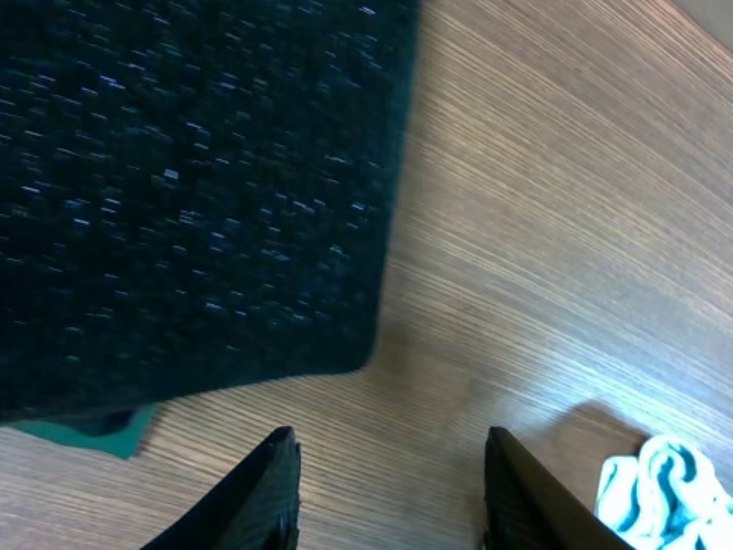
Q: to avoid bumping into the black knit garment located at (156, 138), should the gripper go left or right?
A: right
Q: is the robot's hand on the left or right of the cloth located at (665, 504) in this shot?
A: left
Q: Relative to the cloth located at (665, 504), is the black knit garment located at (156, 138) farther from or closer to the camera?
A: closer
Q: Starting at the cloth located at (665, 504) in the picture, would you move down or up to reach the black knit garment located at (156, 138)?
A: up
